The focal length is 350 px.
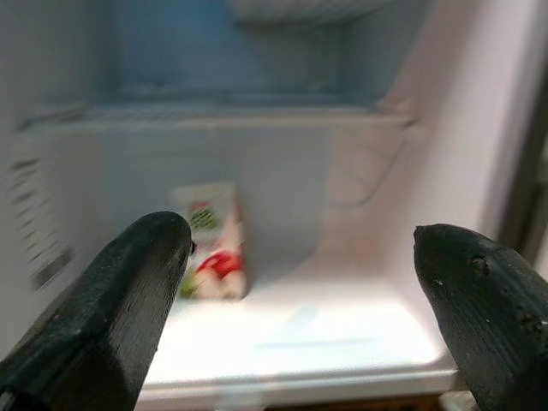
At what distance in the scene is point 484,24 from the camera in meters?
0.218

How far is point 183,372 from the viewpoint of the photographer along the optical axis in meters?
0.266

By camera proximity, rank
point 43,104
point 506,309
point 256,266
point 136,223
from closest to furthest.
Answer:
point 506,309, point 136,223, point 43,104, point 256,266

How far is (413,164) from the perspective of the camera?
0.312 meters

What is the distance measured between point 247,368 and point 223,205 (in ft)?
0.475

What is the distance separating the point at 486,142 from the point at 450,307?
0.586 ft

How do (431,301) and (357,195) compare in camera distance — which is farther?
(357,195)

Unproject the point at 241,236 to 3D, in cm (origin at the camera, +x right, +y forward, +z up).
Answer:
(-3.2, 34.1, -3.5)

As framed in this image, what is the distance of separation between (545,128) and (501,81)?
0.038 m

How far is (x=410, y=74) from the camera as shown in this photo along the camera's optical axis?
12.20 inches

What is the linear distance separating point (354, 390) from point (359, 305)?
0.091 meters

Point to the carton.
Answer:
(211, 241)

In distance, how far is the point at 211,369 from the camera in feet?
0.885

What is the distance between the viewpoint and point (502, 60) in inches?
8.07

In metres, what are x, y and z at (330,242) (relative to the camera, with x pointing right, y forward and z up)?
(0.070, 0.427, -0.051)

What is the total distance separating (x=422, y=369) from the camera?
27.0cm

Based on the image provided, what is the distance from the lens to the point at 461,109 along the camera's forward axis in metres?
0.242

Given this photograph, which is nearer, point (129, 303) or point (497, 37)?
point (129, 303)
